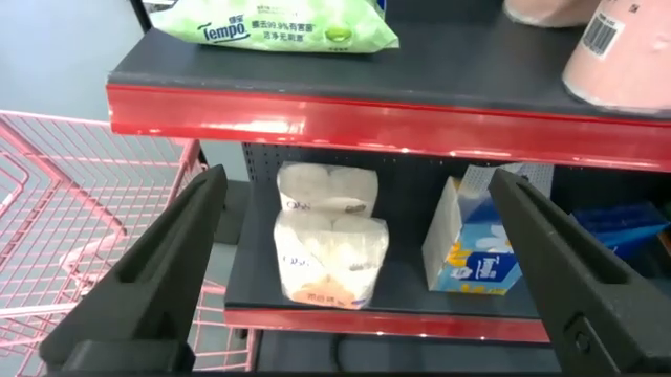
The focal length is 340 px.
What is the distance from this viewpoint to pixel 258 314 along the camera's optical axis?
61.7 centimetres

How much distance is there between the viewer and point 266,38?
30.4 centimetres

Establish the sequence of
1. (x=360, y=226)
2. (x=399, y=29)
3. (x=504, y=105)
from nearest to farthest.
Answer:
(x=504, y=105), (x=399, y=29), (x=360, y=226)

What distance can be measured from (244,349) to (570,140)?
0.989 m

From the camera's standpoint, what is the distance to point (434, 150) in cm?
29.0

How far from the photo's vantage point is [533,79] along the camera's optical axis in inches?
12.00

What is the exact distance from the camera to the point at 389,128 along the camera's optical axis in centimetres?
28.4

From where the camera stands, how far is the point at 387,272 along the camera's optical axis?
65.9cm

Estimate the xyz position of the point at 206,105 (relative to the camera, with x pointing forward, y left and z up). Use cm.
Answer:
(28.2, 10.5, 7.1)

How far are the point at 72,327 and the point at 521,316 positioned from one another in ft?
2.288

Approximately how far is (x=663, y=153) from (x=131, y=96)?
1.468ft

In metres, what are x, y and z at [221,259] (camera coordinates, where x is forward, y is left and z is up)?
(1.265, 0.412, -0.249)

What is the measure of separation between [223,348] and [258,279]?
1.731ft

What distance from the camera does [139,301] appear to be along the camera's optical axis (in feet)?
0.241

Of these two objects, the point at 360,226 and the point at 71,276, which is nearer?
the point at 360,226

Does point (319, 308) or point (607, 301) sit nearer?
point (607, 301)

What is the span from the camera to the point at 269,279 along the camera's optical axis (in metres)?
0.641

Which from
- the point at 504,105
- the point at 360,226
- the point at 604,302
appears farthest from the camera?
the point at 360,226

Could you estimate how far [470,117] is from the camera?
11.02 inches

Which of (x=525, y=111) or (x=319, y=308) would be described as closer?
(x=525, y=111)

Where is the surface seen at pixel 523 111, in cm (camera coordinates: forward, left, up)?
(27.9, -15.6, 6.6)

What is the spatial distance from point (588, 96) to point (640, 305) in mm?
273

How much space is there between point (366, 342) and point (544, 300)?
3.292 ft
